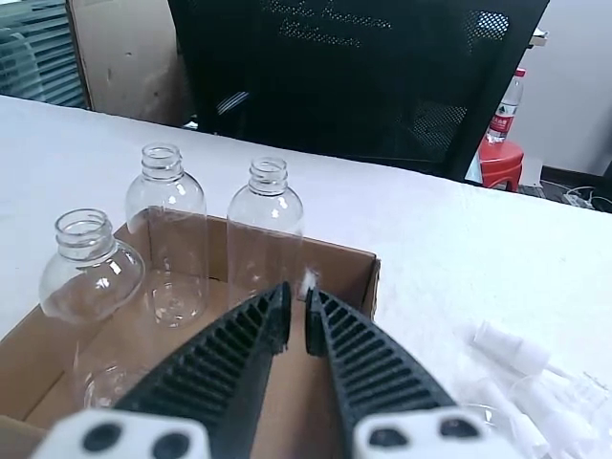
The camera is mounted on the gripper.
> Roughly how far is the white tabletop near (459, 239) from the surface at (289, 39) in the actual scene? Measure in mm. No need to be exact. Tell me briefly.
The distance is about 413 mm.
> Depth reading at the white tabletop near (459, 239)? Measure in mm. No need to be exact. Tell me briefly.
393 mm from the camera.
> Depth of the surface at (437, 360) from the viewer? Measure in mm. No need to be exact. Tell me briefly.
About 279 mm.
> If I'm looking through this camera, how far away is the surface at (78, 266)? Measure in mm. No need to be exact. Tell me briefly.
167 mm, roughly.
> Seen from the camera, which is farther off, the surface at (163, 378) or the surface at (289, 39)? Tell me briefly.
I'd go with the surface at (289, 39).
